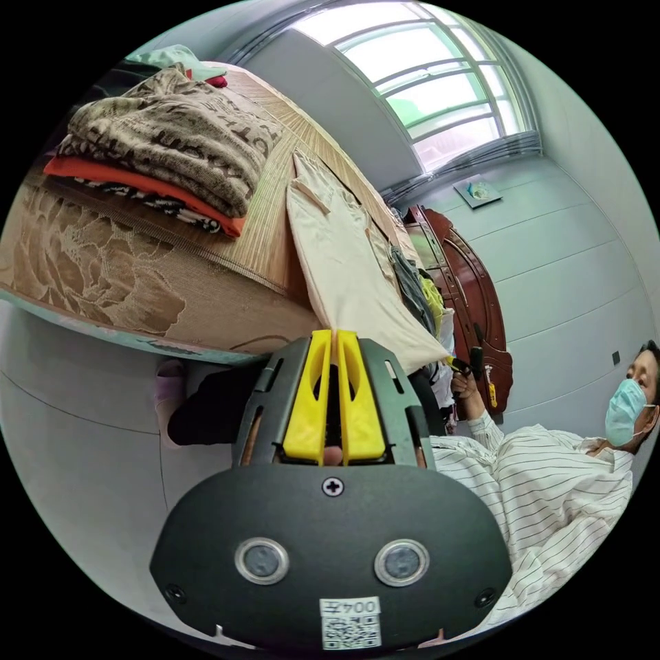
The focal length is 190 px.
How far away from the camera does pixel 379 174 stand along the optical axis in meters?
2.019

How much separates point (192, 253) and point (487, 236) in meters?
2.585

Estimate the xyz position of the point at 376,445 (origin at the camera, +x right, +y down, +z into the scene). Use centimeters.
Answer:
(1.6, 3.9, 6.2)

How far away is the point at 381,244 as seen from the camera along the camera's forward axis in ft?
2.956

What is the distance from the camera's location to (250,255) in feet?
0.810

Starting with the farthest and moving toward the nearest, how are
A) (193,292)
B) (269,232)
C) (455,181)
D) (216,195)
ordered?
(455,181) > (269,232) > (193,292) > (216,195)

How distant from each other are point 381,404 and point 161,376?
0.729 m

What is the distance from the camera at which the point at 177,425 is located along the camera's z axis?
1.380 feet

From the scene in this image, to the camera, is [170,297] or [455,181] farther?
[455,181]

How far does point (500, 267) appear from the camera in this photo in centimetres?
146.9

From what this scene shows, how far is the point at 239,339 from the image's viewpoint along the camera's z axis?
1.025 ft

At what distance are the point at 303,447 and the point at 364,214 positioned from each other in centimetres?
97.0

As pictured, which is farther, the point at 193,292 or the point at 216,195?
the point at 193,292

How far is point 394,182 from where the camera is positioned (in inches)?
83.63

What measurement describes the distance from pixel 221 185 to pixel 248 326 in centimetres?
20.6

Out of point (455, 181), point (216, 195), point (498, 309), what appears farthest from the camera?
point (455, 181)

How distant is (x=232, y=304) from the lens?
254mm

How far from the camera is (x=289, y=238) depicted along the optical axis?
1.077 feet

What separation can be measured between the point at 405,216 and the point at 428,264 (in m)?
0.924

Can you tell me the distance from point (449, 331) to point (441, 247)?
49.01 inches

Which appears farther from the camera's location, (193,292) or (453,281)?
(453,281)

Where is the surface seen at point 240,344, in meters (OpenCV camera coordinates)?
(-0.161, 0.014, 0.323)

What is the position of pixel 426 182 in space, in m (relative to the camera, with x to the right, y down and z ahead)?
(1.314, -2.120, 1.995)
